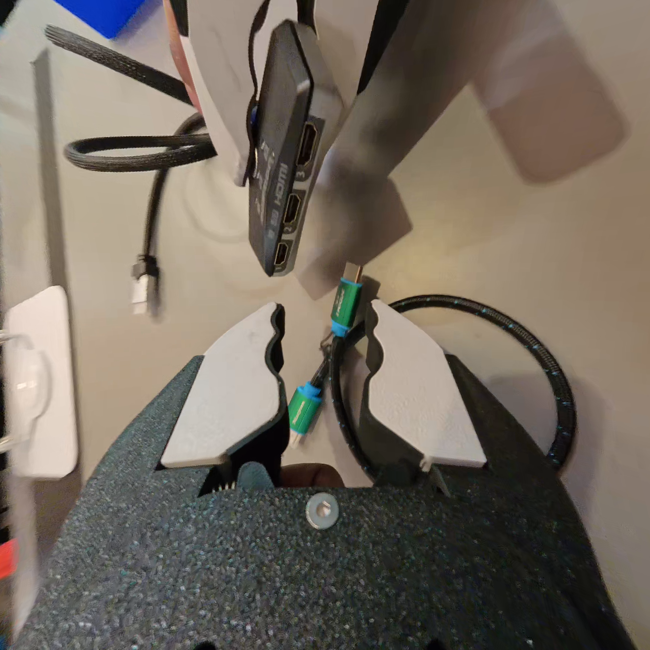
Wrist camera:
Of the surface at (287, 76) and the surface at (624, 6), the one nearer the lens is the surface at (287, 76).
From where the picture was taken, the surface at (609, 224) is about 0.127 m away.
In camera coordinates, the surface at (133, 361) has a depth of 0.276 m.
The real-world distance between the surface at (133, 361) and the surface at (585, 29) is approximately 0.394 m.
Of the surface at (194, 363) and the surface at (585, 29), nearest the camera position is the surface at (194, 363).
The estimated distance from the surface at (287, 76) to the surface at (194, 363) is 0.101 m.
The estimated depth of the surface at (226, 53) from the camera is 0.103 m.
